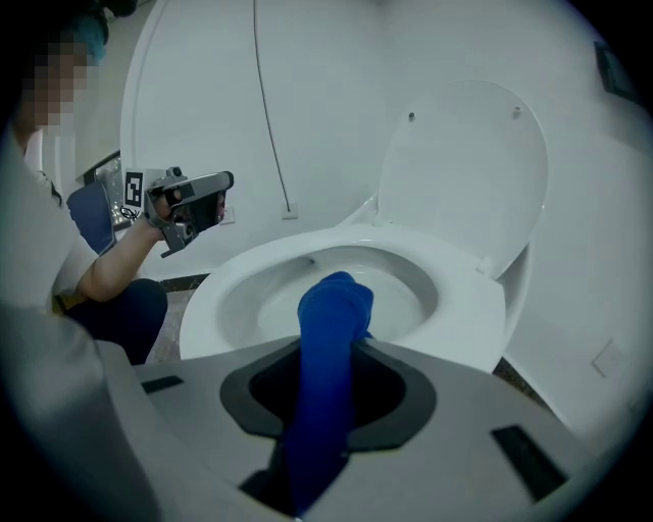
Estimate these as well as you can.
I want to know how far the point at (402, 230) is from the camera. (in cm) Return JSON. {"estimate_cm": 33.6}
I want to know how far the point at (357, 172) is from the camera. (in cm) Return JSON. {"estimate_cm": 83.7}
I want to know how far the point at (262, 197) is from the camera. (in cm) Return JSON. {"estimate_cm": 74.2}
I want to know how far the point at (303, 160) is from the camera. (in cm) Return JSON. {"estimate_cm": 71.9}
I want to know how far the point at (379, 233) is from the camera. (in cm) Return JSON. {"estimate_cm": 34.1}
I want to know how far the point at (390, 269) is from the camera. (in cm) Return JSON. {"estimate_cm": 35.3}
